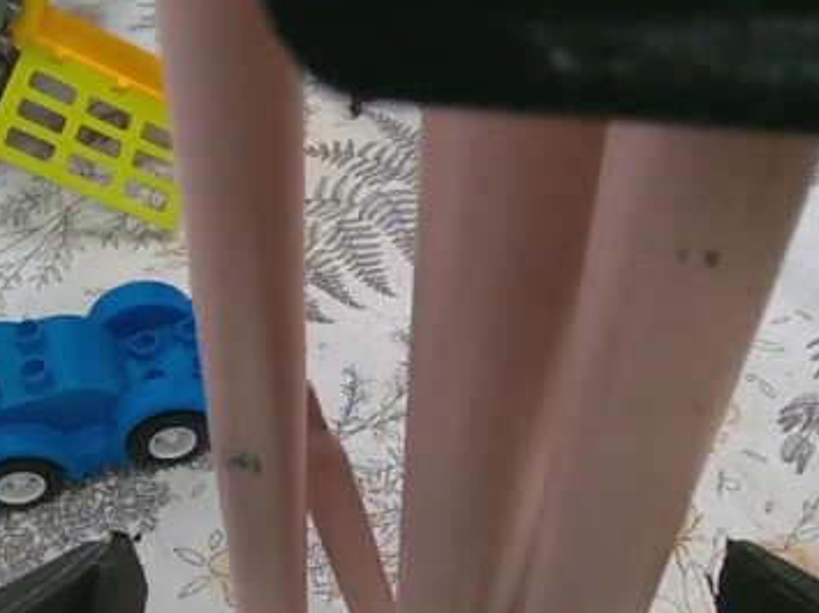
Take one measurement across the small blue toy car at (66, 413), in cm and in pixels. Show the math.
Actual span ≈ 5.1 cm
Edges: (41, 321), (84, 477)
Span in the image = √((84 - 41)² + (477 - 321)²) = 162 px
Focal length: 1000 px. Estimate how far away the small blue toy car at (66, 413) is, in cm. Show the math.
Distance = focal length · actual span / span in the image = 1000 · 5.1 / 162 = 31.5 cm
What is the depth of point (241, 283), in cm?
11.0
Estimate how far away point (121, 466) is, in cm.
31.8
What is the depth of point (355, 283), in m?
0.369
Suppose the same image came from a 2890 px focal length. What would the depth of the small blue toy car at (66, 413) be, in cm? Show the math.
Distance = focal length · actual span / span in the image = 2890 · 5.1 / 162 = 91.0 cm
